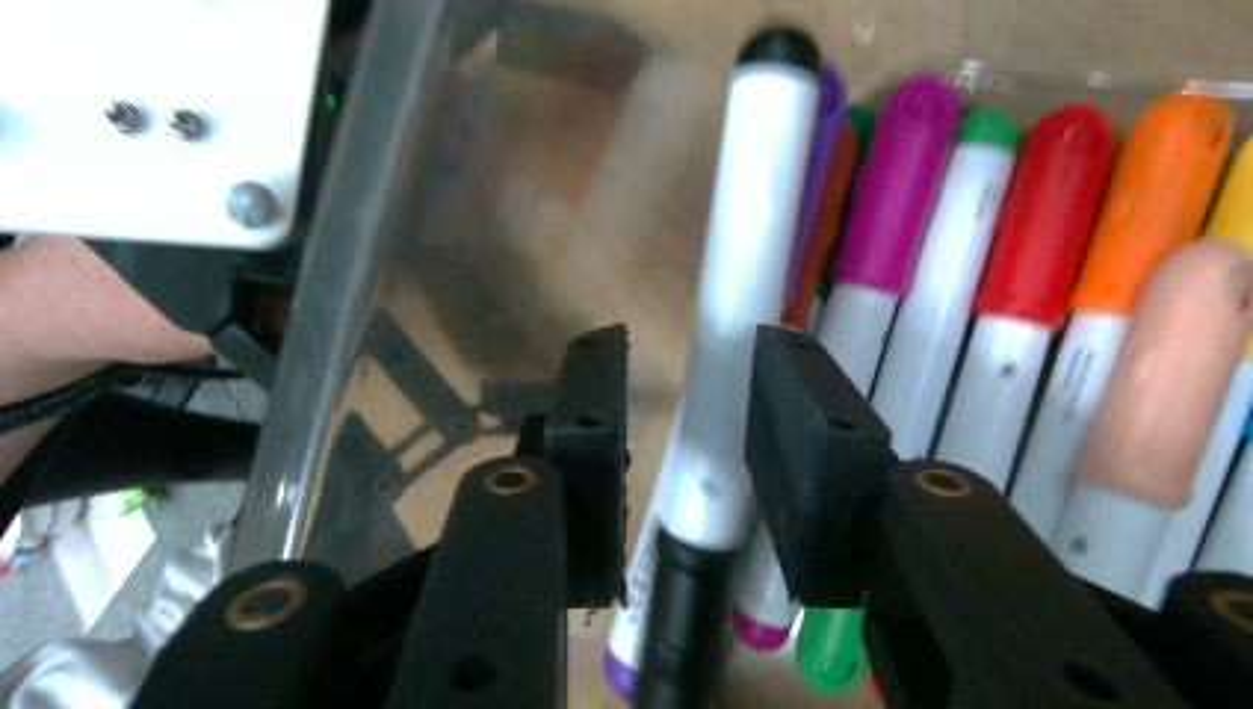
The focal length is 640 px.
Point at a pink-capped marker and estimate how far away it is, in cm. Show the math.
Pixel: (905, 155)
Edges: (848, 217), (921, 240)
Size in the image = sqrt((921 - 848)^2 + (240 - 217)^2) = 77 px
Actual size: about 1.6 cm
Distance = focal length * actual size / size in the image = 640 * 1.6 / 77 = 13.3 cm
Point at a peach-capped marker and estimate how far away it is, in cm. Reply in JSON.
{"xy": [1189, 329], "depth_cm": 11.8}
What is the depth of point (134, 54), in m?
0.092
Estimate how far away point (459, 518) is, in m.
0.065
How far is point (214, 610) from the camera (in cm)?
5.5
